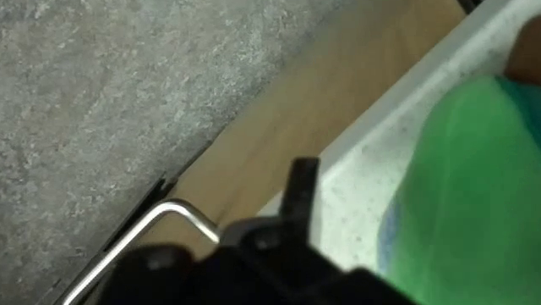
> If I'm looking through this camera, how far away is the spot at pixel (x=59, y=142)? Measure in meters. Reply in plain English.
The spot at pixel (x=59, y=142) appears at a camera distance of 1.261 meters.
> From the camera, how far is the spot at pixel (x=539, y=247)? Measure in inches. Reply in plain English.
Measured from the camera, the spot at pixel (x=539, y=247) is 5.2 inches away.
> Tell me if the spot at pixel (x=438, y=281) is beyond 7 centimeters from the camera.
yes
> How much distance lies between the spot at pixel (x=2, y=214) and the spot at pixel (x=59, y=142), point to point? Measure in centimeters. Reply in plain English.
The segment joining the spot at pixel (x=2, y=214) and the spot at pixel (x=59, y=142) has a length of 21.5 centimeters.
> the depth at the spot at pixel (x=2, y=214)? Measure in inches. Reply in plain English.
From the lens, the spot at pixel (x=2, y=214) is about 53.2 inches away.
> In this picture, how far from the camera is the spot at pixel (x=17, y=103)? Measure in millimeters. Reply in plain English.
In this image, the depth of the spot at pixel (x=17, y=103) is roughly 1246 millimeters.
